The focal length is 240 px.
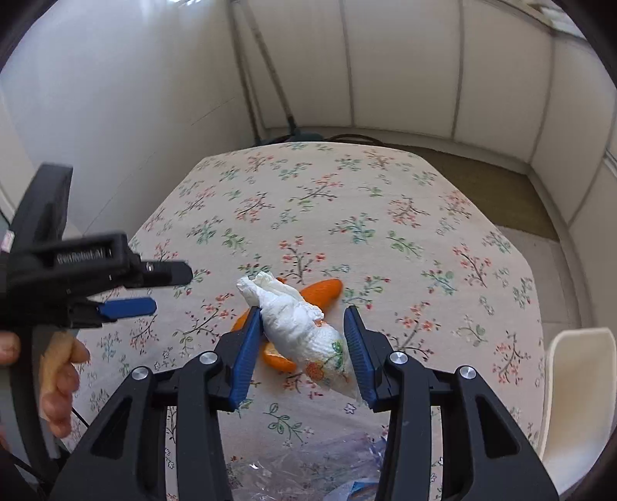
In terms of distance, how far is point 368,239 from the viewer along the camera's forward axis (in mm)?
248

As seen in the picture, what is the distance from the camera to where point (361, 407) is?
0.506 ft

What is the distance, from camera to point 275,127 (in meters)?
0.874

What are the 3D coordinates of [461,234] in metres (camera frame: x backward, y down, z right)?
(-0.240, -0.025, 0.189)

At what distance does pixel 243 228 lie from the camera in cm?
28.4

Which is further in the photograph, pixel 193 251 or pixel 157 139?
pixel 157 139

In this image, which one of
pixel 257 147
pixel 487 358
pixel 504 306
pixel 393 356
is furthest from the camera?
pixel 257 147

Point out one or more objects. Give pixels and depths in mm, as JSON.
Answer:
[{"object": "crumpled white tissue", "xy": [297, 328], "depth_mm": 106}, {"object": "orange peel", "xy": [324, 287], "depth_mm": 206}]

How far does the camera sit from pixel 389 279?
0.718 ft

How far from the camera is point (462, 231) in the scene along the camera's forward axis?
243mm

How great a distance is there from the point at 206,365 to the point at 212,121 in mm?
744

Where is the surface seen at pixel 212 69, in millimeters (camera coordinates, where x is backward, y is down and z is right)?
(-528, -570, -282)

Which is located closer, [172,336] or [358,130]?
[172,336]

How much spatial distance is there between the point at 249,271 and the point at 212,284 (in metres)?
0.045

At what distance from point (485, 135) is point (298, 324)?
958mm

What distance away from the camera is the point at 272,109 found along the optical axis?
31.70 inches

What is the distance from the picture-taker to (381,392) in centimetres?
6.2

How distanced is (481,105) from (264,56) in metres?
0.724
